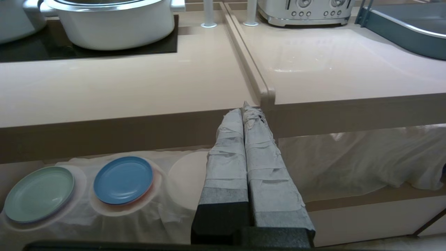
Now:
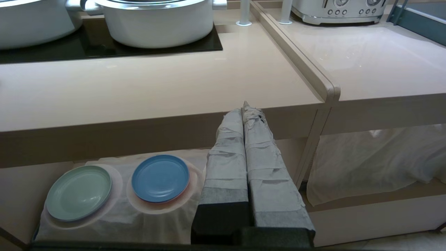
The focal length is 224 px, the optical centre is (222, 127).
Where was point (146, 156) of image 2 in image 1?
[115, 157]
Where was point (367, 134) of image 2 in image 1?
[328, 137]
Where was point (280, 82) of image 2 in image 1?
[222, 85]
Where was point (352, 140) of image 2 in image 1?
[313, 144]
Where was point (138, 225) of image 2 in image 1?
[97, 227]
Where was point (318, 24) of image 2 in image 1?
[283, 26]
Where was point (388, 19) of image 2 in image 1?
[356, 21]
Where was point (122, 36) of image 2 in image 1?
[78, 38]
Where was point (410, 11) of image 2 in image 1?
[374, 13]
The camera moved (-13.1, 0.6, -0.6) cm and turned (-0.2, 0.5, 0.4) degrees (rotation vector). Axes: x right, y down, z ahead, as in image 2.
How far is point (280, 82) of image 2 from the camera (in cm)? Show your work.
In image 1: (222, 85)
Lens distortion: small
Corrected for the turn = (222, 85) rotated by (0.2, -0.5, -0.4) degrees = (220, 84)
Disparity in x = 220 - 280 = -60 px
Pixels from centre = 220 - 222 = -2 px
Depth = (focal length * move right - pixels from centre * move ahead) / disparity = (224 * (-13.1) - (-2) * (-0.6)) / (-60) = (-2934.4 - 1.2) / (-60) = -2935.6 / (-60) = 48.9 cm
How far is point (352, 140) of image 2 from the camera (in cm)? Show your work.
In image 1: (313, 144)
Lens distortion: small
Corrected for the turn = (313, 144) rotated by (0.2, -0.5, -0.4) degrees = (311, 143)
Disparity in x = 311 - 352 = -41 px
Pixels from centre = 311 - 222 = 89 px
Depth = (focal length * move right - pixels from centre * move ahead) / disparity = (224 * (-13.1) - 89 * (-0.6)) / (-41) = (-2934.4 - (-53.4)) / (-41) = -2881 / (-41) = 70.3 cm
